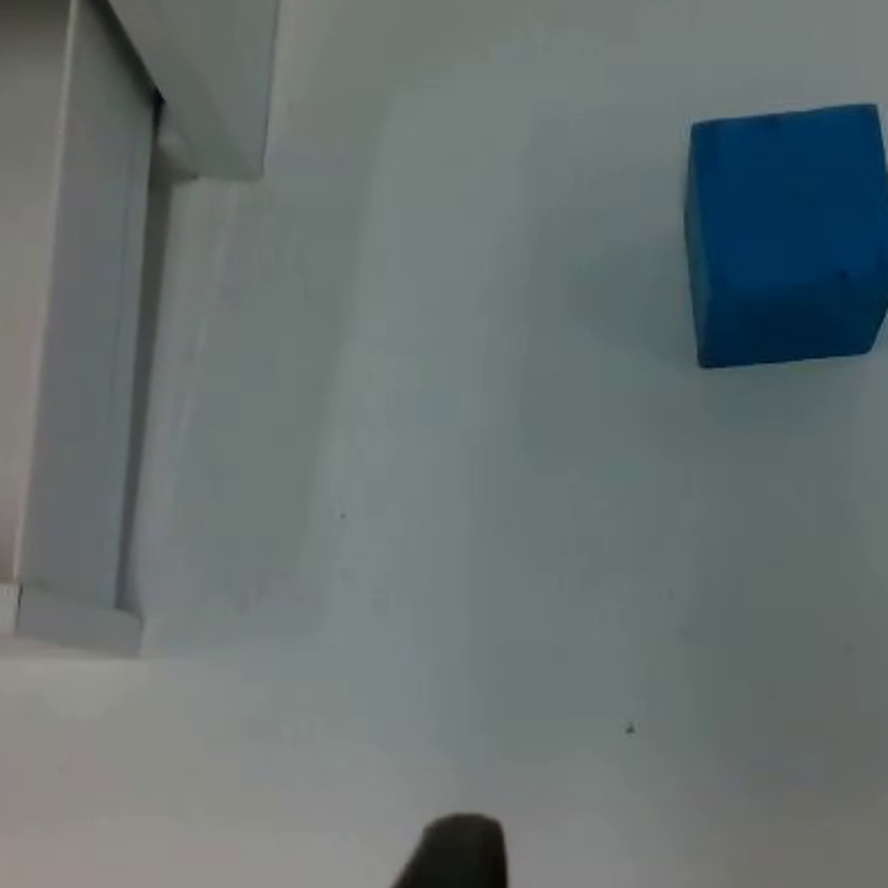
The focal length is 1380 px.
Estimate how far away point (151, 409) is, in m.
0.40
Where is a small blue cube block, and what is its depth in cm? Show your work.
Position in the image: (786, 205)
Edges: (779, 115), (804, 357)
Span in the image = √((804 − 779)² + (357 − 115)²) = 243 px
Actual span ≈ 6.5 cm
Depth = focal length × actual span / span in the image = 1380 × 6.5 / 243 = 36.9 cm
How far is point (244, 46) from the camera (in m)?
0.41
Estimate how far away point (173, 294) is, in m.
0.41
